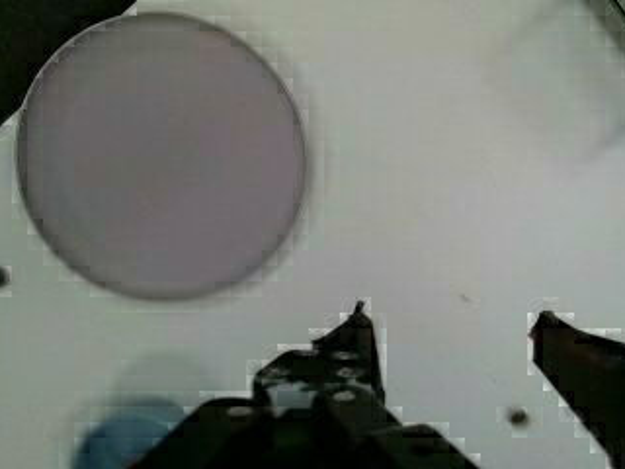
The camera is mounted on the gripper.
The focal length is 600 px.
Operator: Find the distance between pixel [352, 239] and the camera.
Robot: 52.3 centimetres
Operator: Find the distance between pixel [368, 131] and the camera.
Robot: 52.7 centimetres
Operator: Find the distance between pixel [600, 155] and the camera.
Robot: 51.0 centimetres
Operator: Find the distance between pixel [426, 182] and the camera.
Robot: 52.1 centimetres
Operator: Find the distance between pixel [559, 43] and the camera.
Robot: 51.5 centimetres
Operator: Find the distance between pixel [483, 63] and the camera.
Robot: 52.0 centimetres
